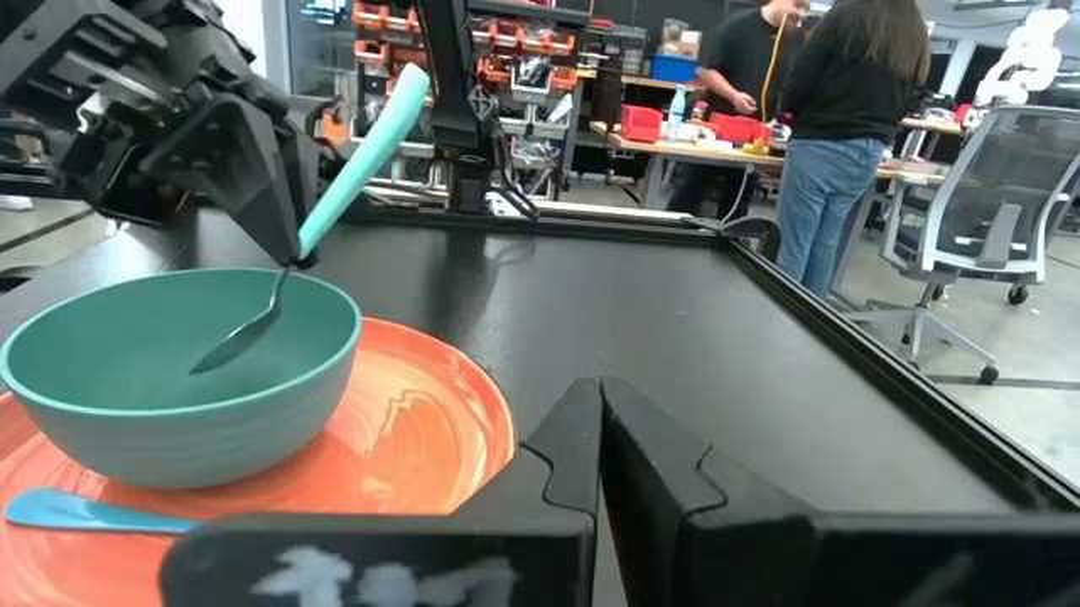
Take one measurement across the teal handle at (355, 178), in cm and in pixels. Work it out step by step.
Real size ≈ 11.0 cm
Edges: (304, 257), (424, 73)
Apparent size = √((424 - 304)² + (257 - 73)²) = 220 px
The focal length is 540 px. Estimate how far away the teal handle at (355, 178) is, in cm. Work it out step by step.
Depth = focal length × real size / apparent size = 540 × 11.0 / 220 = 27.0 cm
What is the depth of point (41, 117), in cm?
22.5
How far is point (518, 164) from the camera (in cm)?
201.0
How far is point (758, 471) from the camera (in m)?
0.345
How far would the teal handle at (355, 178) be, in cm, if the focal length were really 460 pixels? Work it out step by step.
Depth = focal length × real size / apparent size = 460 × 11.0 / 220 = 23.0 cm
